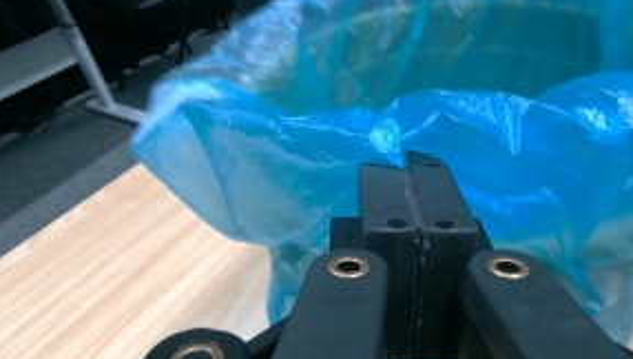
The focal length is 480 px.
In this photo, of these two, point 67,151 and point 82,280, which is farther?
point 67,151

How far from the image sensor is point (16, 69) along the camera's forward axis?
74.56 inches

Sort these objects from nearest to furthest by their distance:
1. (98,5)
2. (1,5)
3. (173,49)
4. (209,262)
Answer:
(209,262), (1,5), (98,5), (173,49)

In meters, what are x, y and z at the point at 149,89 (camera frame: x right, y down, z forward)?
(-0.763, -0.413, 2.299)

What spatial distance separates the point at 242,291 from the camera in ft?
1.32

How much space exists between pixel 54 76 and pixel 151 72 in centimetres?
42.5

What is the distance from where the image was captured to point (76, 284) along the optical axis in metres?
0.44

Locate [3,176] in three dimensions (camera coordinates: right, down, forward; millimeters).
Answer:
(-1175, -11, 1920)

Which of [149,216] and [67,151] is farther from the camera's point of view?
[67,151]

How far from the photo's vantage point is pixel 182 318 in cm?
39.1

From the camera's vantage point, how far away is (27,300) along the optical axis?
1.440 ft

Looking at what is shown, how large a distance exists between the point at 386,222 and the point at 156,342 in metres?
0.34

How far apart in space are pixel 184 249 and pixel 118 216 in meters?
0.10

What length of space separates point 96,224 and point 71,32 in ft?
5.73

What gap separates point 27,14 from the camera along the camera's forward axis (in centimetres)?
201.3

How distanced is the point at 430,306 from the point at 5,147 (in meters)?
2.39

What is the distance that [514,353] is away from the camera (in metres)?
0.06

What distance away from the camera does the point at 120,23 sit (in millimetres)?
2309

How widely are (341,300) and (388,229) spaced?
0.02 meters

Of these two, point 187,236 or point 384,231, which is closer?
point 384,231

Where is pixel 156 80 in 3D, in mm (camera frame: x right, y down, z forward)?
(-758, -469, 2376)

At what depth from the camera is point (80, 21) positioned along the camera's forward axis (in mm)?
2158

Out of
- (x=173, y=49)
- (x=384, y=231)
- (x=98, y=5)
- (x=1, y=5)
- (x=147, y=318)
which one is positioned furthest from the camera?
(x=173, y=49)
